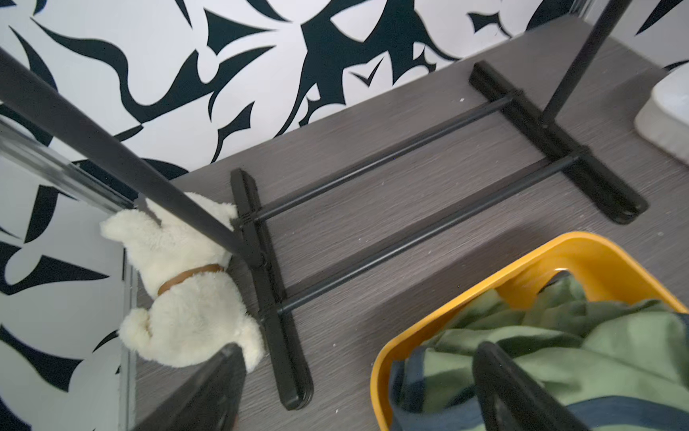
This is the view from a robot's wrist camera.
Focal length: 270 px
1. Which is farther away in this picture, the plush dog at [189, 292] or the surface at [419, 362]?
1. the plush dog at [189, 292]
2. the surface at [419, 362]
1.
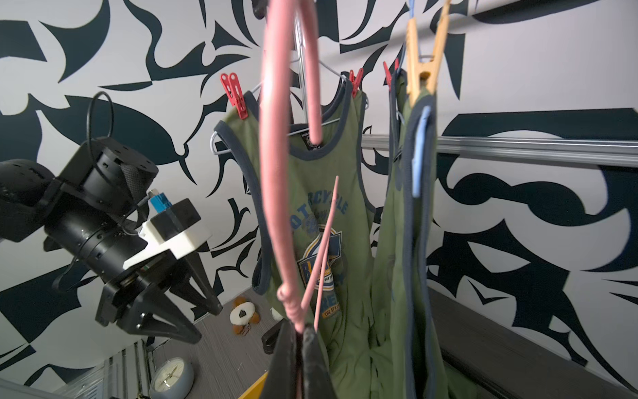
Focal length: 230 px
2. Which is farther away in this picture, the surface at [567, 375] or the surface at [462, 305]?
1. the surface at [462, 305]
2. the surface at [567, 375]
1.
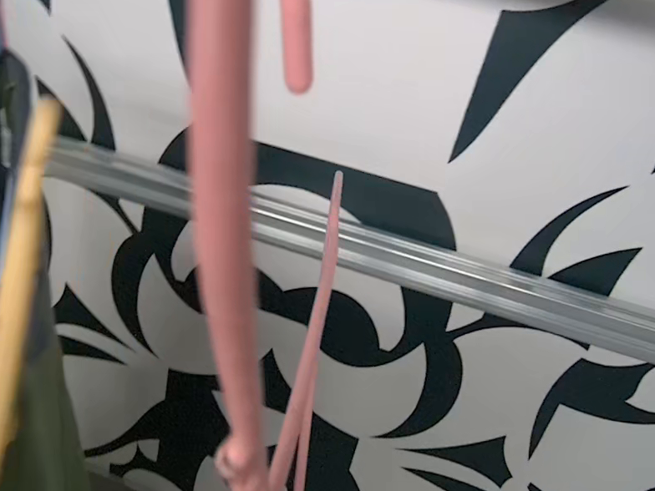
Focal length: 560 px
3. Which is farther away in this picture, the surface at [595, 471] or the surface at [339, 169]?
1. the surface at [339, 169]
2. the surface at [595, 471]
2.
